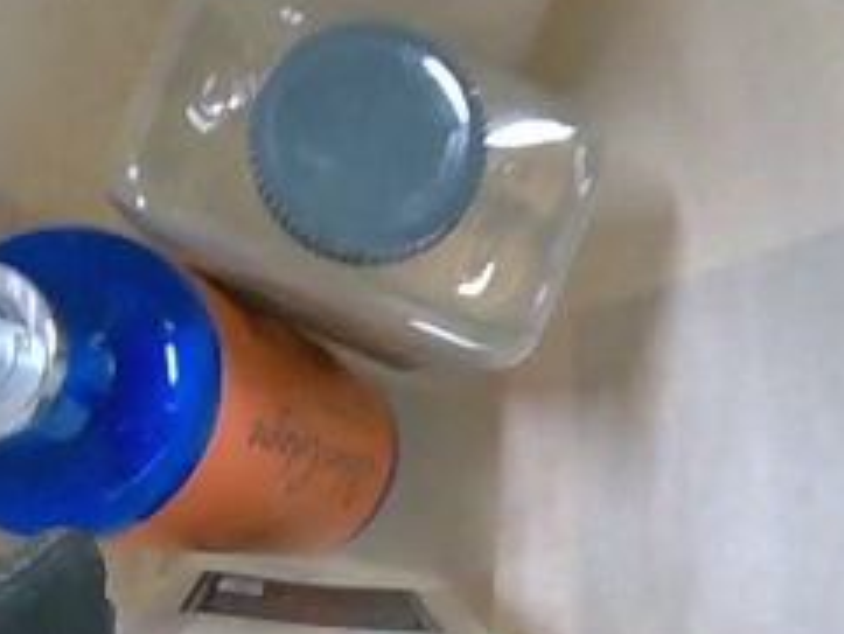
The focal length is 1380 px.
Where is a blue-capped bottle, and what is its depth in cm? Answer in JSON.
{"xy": [351, 173], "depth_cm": 20.2}
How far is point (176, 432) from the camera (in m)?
0.23
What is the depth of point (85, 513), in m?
0.23
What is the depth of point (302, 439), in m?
0.28
